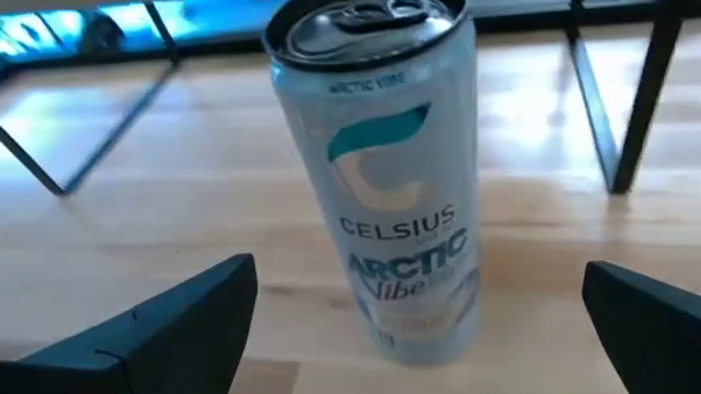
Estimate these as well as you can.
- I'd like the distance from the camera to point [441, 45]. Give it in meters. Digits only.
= 0.105
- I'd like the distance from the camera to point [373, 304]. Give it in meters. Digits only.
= 0.178
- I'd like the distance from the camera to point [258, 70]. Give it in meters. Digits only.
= 0.452
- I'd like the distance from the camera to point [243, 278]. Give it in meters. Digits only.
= 0.099
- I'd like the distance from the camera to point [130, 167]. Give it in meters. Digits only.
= 0.381
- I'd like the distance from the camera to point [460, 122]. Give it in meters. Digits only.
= 0.121
